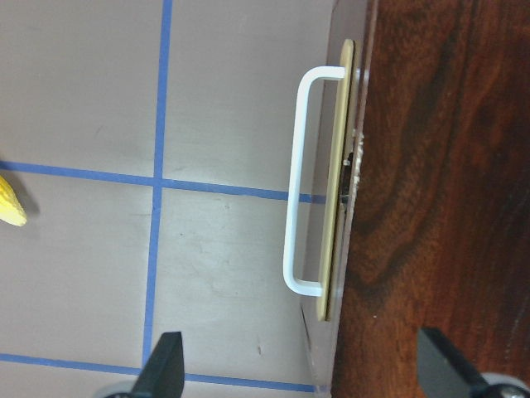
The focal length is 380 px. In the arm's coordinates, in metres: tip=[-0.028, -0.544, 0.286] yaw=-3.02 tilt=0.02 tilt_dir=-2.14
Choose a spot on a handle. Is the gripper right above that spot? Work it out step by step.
Handle: pixel (308, 288)
Where the gripper would land: (283, 260)
Offset right in the image ≈ 0.018 m
Offset up in the image ≈ -0.021 m
Image right, in the arm's axes = (cos(yaw), sin(yaw)) = (cos(-3.02), sin(-3.02)) = (-0.993, -0.121)
Image up, in the arm's axes = (-sin(yaw), cos(yaw)) = (0.121, -0.993)
Move = offset right × image right + offset up × image up = 0.018 × (-0.993, -0.121) + (-0.021) × (0.121, -0.993) = (-0.020, 0.019) m
Target = tip + move = (-0.028, -0.544) + (-0.020, 0.019) = (-0.048, -0.525) m
Length of the move = √((-0.020)² + 0.019²) = 0.028 m
Lined up (within 0.02 m)? 0.028 ≥ 0.02, so no
